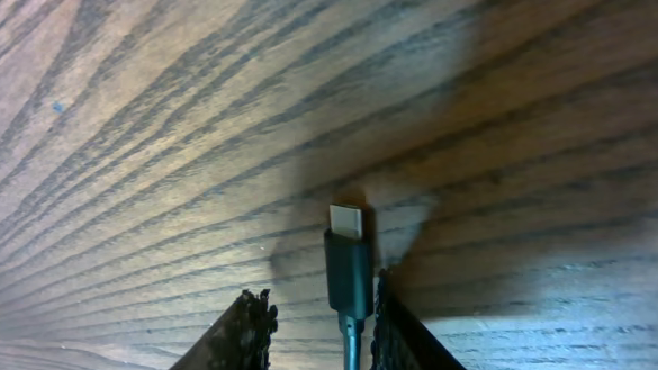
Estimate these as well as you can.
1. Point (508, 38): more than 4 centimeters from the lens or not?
yes
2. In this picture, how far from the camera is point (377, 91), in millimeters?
Approximately 74 millimeters.
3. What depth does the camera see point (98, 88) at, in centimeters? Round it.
I'd say 10 centimeters.
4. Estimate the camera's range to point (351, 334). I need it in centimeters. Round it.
10 centimeters, roughly.
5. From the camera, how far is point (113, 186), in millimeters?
Somewhere near 121 millimeters.
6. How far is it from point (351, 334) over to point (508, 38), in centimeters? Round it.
8 centimeters or so.
